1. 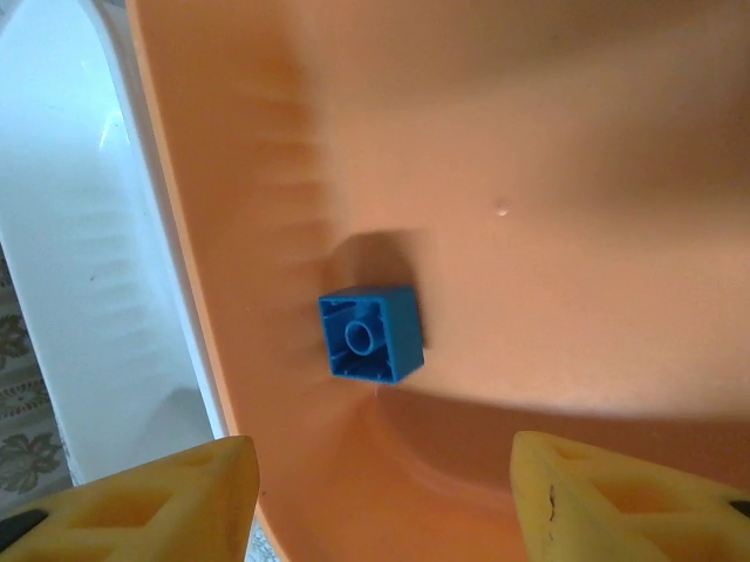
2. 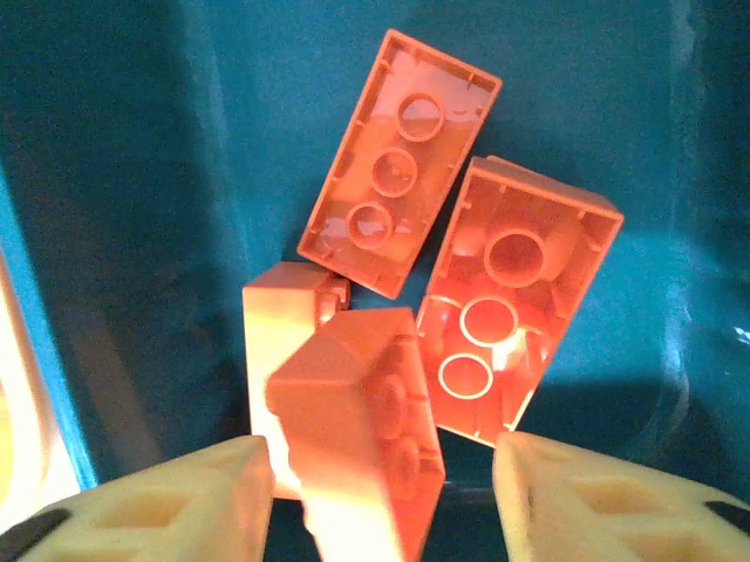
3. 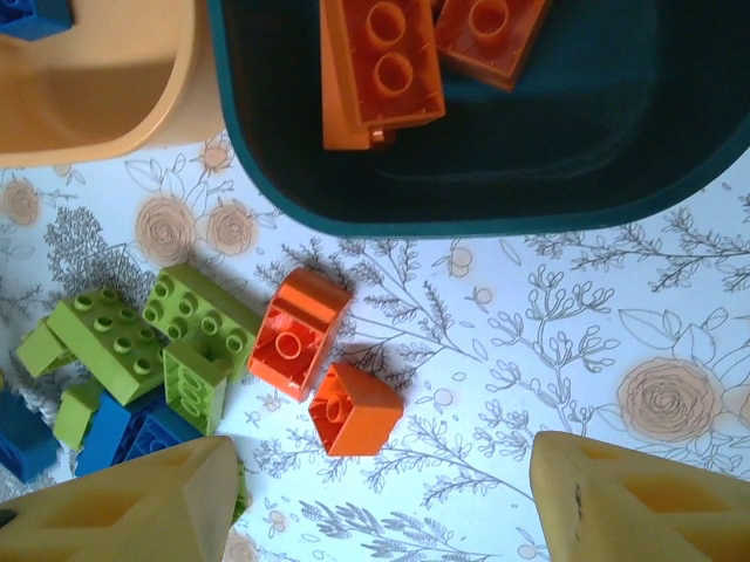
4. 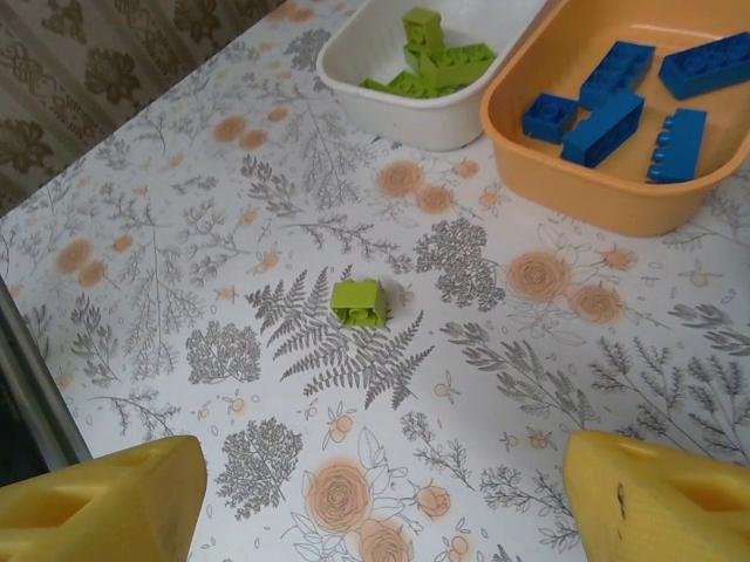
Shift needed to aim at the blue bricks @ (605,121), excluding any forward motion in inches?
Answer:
right by 6, then up by 1
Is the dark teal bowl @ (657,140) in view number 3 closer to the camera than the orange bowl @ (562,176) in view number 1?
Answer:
No.
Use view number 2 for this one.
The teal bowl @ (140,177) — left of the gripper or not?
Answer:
Yes.
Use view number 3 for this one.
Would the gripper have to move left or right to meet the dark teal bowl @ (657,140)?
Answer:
right
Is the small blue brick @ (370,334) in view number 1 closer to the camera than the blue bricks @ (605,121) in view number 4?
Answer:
Yes.
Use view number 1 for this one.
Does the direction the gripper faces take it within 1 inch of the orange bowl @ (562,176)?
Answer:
No.
